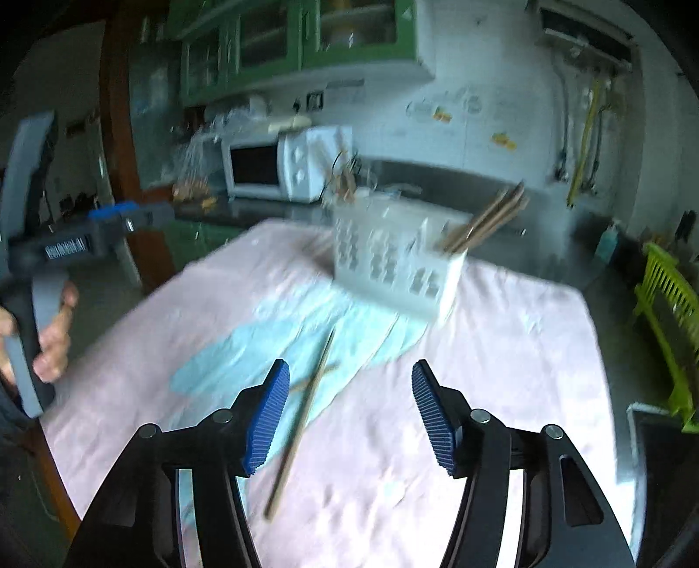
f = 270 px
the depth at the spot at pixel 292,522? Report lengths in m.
0.166 m.
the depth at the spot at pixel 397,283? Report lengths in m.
0.363 m.
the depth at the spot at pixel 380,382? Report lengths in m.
0.291 m.
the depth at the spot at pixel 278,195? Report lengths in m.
0.881 m.
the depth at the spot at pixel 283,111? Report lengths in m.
1.013 m.
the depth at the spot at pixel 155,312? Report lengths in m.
0.383 m.
